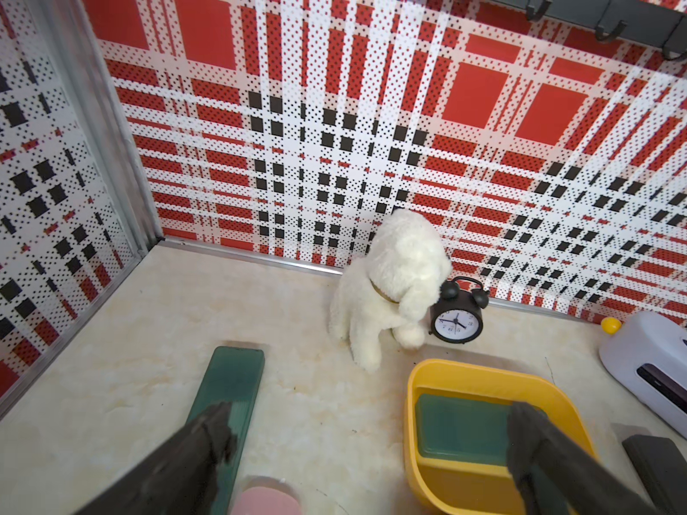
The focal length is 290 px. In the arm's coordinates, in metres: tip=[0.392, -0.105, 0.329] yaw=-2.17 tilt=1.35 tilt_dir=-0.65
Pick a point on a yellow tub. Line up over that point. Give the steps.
Yellow tub: pixel (457, 487)
Spot straight below the gripper: below the image
Gap right in the image ≈ 0.183 m
Gap up in the image ≈ 0.060 m
Image right, in the arm's axes = (cos(yaw), sin(yaw)) = (cos(-2.17), sin(-2.17)) = (-0.564, -0.826)
Image up, in the arm's axes = (-sin(yaw), cos(yaw)) = (0.826, -0.564)
Move = gap right × image right + gap up × image up = 0.183 × (-0.564, -0.826) + 0.060 × (0.826, -0.564) = (-0.054, -0.185) m
Goal = tip + move = (0.392, -0.105) + (-0.054, -0.185) = (0.338, -0.290) m
Length of the move = √((-0.054)² + (-0.185)²) = 0.193 m
Lined up to begin with (within 0.02 m)? 0.193 ≥ 0.02, so no
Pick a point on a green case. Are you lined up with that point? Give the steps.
Green case: pixel (231, 380)
Spot straight below the gripper: below the image
Gap right in the image ≈ -0.115 m
Gap up in the image ≈ 0.151 m
Image right, in the arm's axes = (cos(yaw), sin(yaw)) = (cos(-2.17), sin(-2.17)) = (-0.564, -0.826)
Image up, in the arm's axes = (-sin(yaw), cos(yaw)) = (0.826, -0.564)
Move = gap right × image right + gap up × image up = -0.115 × (-0.564, -0.826) + 0.151 × (0.826, -0.564) = (0.190, 0.010) m
Goal = tip + move = (0.392, -0.105) + (0.190, 0.010) = (0.582, -0.095) m
Length of the move = √(0.190² + 0.010²) = 0.190 m
Lined up (within 0.02 m)? 0.190 ≥ 0.02, so no
